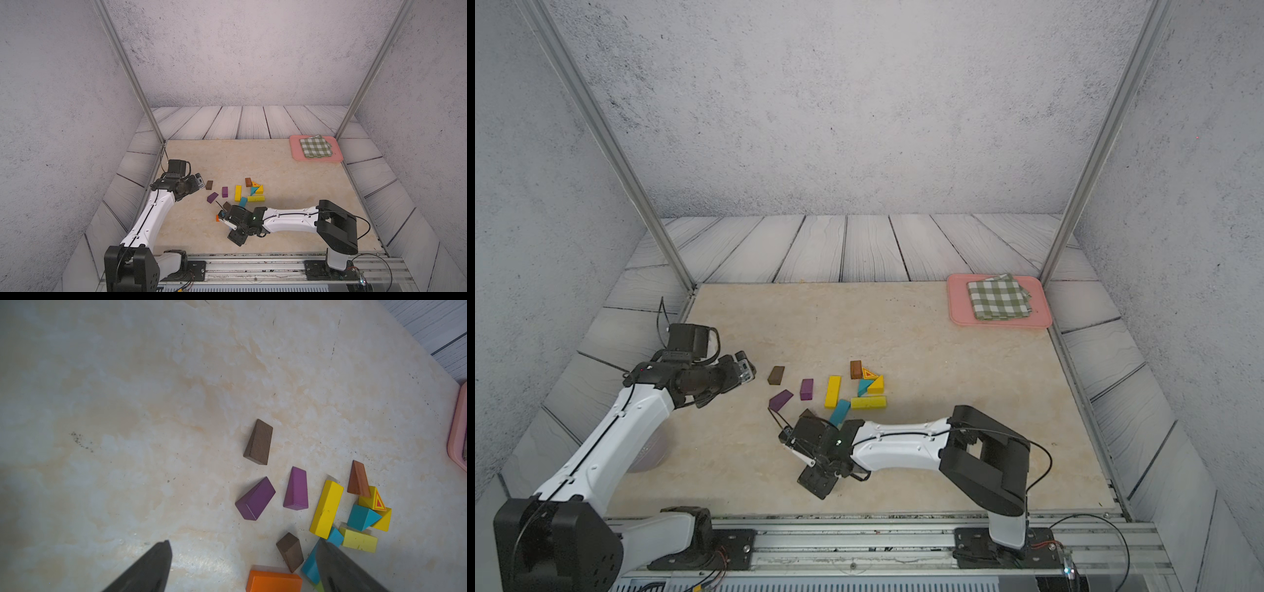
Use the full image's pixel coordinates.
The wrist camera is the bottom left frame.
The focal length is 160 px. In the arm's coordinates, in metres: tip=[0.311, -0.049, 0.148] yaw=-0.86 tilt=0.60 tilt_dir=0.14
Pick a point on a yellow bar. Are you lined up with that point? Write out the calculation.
Yellow bar: pixel (325, 510)
Spot straight below the gripper: (204, 497)
Offset right in the picture ≈ 0.199 m
Offset up in the picture ≈ -0.031 m
Picture right, in the arm's axes = (cos(yaw), sin(yaw)) = (cos(-0.86), sin(-0.86)) = (0.652, -0.758)
Picture up, in the arm's axes = (-sin(yaw), cos(yaw)) = (0.758, 0.652)
Move = offset right * picture right + offset up * picture up = 0.199 * (0.652, -0.758) + (-0.031) * (0.758, 0.652) = (0.106, -0.171) m
New position = tip + move = (0.311, -0.049) + (0.106, -0.171) = (0.417, -0.220) m
Length of the move = sqrt(0.106^2 + (-0.171)^2) = 0.201 m
Lined up (within 0.02 m)? 0.201 >= 0.02, so no
